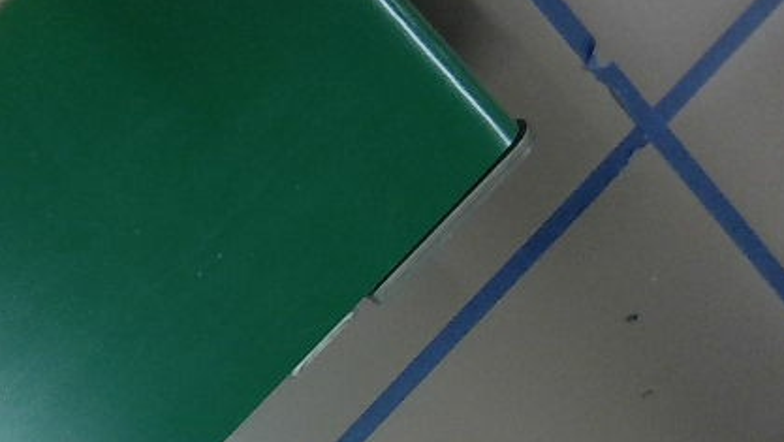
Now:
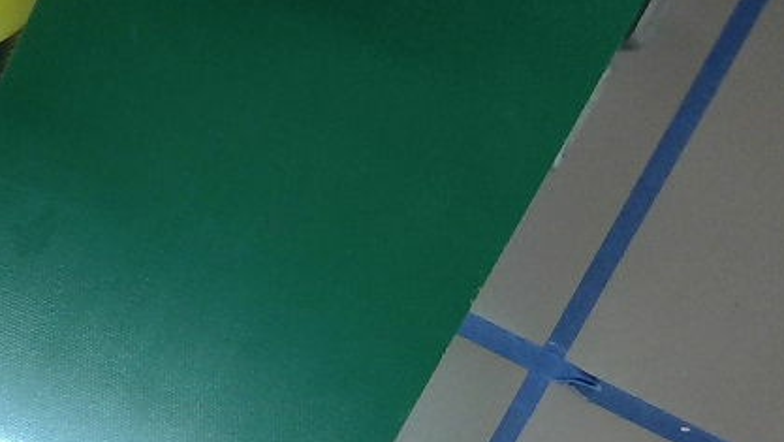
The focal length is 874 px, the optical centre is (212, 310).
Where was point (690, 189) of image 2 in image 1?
[430, 403]
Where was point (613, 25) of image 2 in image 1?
[359, 281]
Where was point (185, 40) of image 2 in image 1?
[9, 197]
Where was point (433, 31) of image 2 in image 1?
[215, 246]
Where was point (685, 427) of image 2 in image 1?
out of view
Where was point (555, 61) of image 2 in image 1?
[307, 296]
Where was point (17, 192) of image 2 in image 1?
out of view
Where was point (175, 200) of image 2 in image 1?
out of view
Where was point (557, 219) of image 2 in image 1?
[315, 399]
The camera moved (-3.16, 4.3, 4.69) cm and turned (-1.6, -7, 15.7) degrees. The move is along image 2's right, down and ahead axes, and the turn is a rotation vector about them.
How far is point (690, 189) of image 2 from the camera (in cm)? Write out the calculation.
Match in image 1: (430, 403)
Lens distortion: small
Corrected for the turn = (430, 403) rotated by (1.6, 7, -15.7) degrees = (560, 302)
Parallax in x = 560 − 690 = -130 px
Pixels from centre = 560 − 212 = 348 px
Depth = (focal length × move right − pixels from centre × move ahead) / parallax = (874 × (-3.16) − 348 × 4.69) / (-130) = (-2761.84 − 1632.12) / (-130) = -4393.96 / (-130) = 33.8 cm
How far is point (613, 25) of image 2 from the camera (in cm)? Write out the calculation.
Match in image 1: (359, 281)
Lens distortion: small
Corrected for the turn = (359, 281) rotated by (1.6, 7, -15.7) degrees = (453, 201)
Parallax in y = 201 − 25 = 176 px
Pixels from centre = 201 − 310 = -109 px
Depth = (focal length × move down − pixels from centre × move ahead) / parallax = (874 × 4.3 − (-109) × 4.69) / 176 = (3758.2 − (-511.21)) / 176 = 4269.41 / 176 = 24.3 cm
